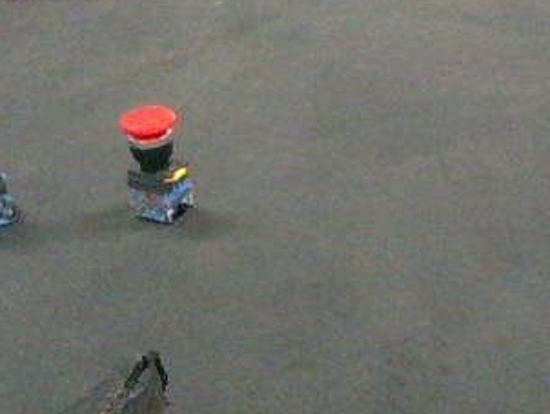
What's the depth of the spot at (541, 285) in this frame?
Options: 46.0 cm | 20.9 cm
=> 46.0 cm
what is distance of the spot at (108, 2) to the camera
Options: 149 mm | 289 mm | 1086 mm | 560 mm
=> 1086 mm
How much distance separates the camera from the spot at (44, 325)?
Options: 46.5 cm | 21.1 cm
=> 46.5 cm
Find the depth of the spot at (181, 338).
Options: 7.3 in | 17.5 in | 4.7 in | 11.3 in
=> 17.5 in
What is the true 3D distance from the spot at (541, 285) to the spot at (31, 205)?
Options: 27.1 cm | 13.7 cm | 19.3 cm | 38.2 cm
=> 38.2 cm
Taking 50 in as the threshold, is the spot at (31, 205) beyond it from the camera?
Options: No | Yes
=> No
